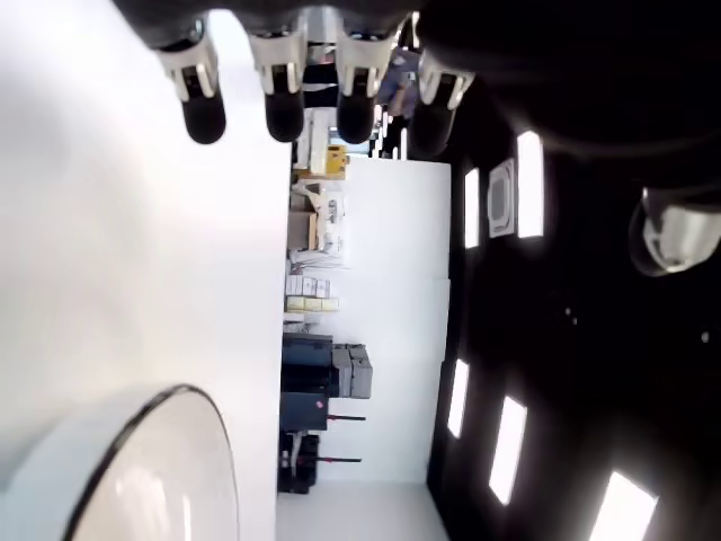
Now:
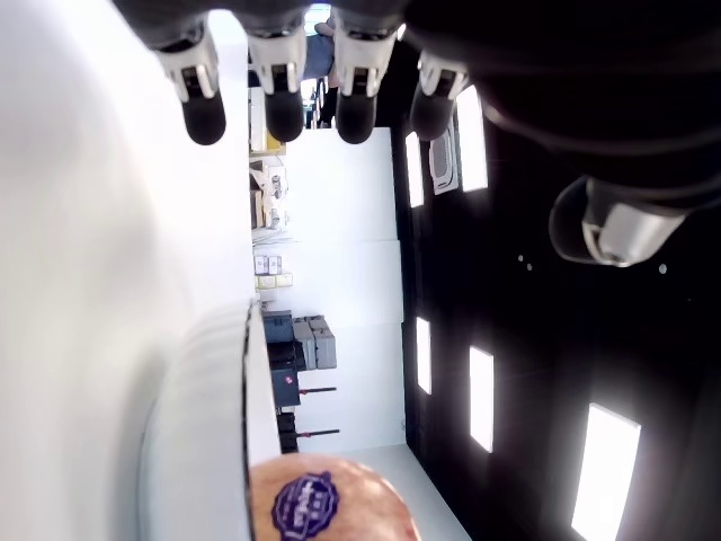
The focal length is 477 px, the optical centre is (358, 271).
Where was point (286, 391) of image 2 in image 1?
[315, 415]
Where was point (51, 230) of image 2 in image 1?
out of view
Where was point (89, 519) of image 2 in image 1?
out of view
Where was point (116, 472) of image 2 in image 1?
out of view
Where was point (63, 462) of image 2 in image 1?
out of view
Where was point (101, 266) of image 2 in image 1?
out of view
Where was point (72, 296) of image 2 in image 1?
out of view
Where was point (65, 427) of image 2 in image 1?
out of view
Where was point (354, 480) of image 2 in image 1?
out of view
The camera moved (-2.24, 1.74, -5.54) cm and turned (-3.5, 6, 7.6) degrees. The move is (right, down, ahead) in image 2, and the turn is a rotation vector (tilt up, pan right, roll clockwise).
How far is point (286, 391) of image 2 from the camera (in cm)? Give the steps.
Match in image 1: (315, 415)
Lens distortion: small
With the camera's turn undone = (315, 415) rotated by (3.5, -6, -7.6) degrees = (283, 393)
Parallax in x = 283 − 286 = -3 px, too small to triangulate
Depth ≈ 405.6 cm
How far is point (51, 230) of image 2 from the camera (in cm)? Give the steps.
Match in image 1: out of view, so can't triangulate
Depth ≈ 7.8 cm
